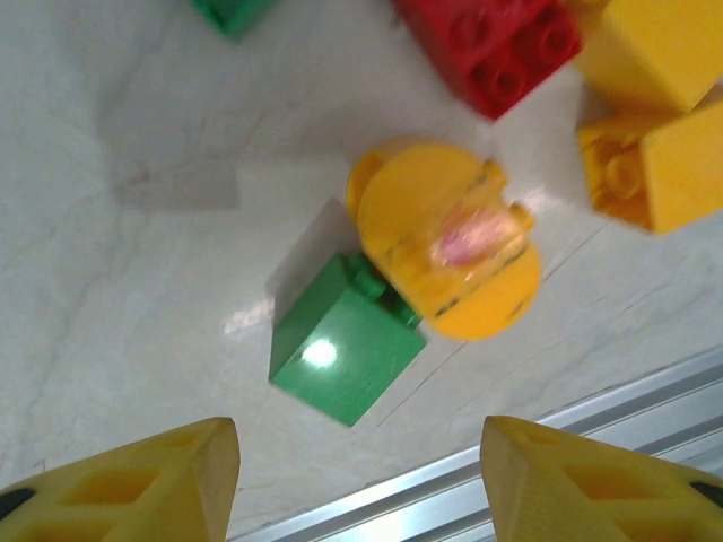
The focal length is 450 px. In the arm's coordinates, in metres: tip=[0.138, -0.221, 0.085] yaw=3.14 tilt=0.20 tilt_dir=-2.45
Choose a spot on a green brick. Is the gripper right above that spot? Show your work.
Green brick: pixel (345, 352)
Going straight down, the gripper lands at: (335, 345)
Gap right in the picture ≈ 0.003 m
Gap up in the picture ≈ -0.003 m
Picture right, in the arm's axes = (cos(yaw), sin(yaw)) = (cos(3.14), sin(3.14)) = (-1.000, 0.002)
Picture up, in the arm's axes = (-sin(yaw), cos(yaw)) = (-0.002, -1.000)
Move = gap right · picture right + gap up · picture up = 0.003 · (-1.000, 0.002) + (-0.003) · (-0.002, -1.000) = (-0.003, 0.003) m
Goal = tip + move = (0.138, -0.221) + (-0.003, 0.003) = (0.135, -0.218) m
Distance to move = √((-0.003)² + 0.003²) = 0.004 m
Lined up (within 0.02 m)? 0.004 < 0.02, so yes
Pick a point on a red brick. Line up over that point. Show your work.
Red brick: pixel (491, 45)
Going straight down, the gripper lands at: (335, 345)
Gap right in the picture ≈ 0.044 m
Gap up in the picture ≈ 0.082 m
Picture right, in the arm's axes = (cos(yaw), sin(yaw)) = (cos(3.14), sin(3.14)) = (-1.000, 0.002)
Picture up, in the arm's axes = (-sin(yaw), cos(yaw)) = (-0.002, -1.000)
Move = gap right · picture right + gap up · picture up = 0.044 · (-1.000, 0.002) + 0.082 · (-0.002, -1.000) = (-0.044, -0.082) m
Goal = tip + move = (0.138, -0.221) + (-0.044, -0.082) = (0.094, -0.303) m
Distance to move = √((-0.044)² + (-0.082)²) = 0.093 m
Lined up before the move (within 0.02 m)? 0.093 ≥ 0.02, so no
